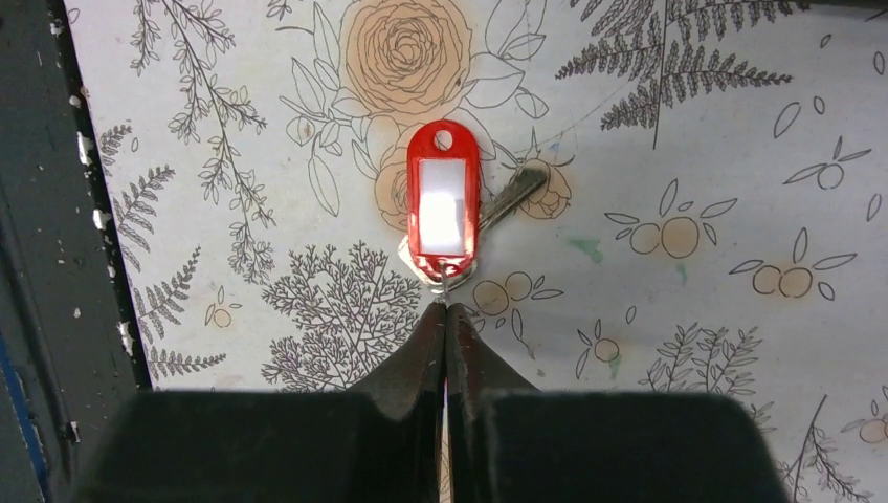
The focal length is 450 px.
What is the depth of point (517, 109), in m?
0.133
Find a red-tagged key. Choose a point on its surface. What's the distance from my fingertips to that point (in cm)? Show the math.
Where the fingertips would meet: pixel (445, 312), depth ~ 14.9 cm
Red-tagged key: pixel (442, 168), depth ~ 13.8 cm
Ahead = object depth - fingertip depth = 13.8 - 14.9 = -1.1 cm
Right of the fingertips ~ -0.1 cm
Down from the fingertips ~ -4.5 cm
Distance = sqrt(ahead**2 + right**2 + down**2) = sqrt((-1.1)**2 + (-0.1)**2 + (-4.5)**2) = 4.6 cm
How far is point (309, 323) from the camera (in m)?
0.165
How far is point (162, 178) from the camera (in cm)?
15.8
